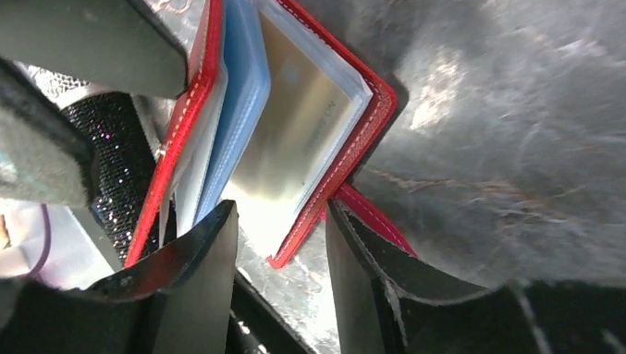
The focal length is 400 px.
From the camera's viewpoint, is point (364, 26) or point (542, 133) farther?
point (364, 26)

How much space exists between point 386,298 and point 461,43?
2.88 inches

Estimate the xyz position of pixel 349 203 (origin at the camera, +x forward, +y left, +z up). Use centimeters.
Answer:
(14.7, -1.3, -1.0)

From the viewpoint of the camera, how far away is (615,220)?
97 mm

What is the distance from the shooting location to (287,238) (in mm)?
171

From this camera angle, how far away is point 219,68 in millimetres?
113

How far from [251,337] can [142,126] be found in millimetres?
140

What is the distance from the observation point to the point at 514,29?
9.7 cm

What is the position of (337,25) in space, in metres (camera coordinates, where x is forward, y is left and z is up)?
(0.129, -0.008, 0.049)

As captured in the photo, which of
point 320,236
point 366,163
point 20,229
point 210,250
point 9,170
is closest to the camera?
point 9,170

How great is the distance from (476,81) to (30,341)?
107mm

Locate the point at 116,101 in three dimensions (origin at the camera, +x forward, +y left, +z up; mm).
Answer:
(214, 109, 42)

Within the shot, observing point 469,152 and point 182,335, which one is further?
point 469,152

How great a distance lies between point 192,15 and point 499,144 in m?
0.14

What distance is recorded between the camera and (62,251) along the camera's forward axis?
1.590 ft

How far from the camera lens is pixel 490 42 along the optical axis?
0.10 m

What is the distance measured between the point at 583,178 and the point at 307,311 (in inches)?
5.03

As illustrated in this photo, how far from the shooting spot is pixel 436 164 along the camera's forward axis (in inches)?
4.81

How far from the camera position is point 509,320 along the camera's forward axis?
3.7 cm

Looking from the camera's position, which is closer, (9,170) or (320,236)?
(9,170)

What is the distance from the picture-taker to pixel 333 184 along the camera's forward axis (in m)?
0.14

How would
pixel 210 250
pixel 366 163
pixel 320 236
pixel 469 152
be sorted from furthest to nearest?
pixel 320 236 → pixel 366 163 → pixel 469 152 → pixel 210 250

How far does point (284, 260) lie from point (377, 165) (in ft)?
0.23
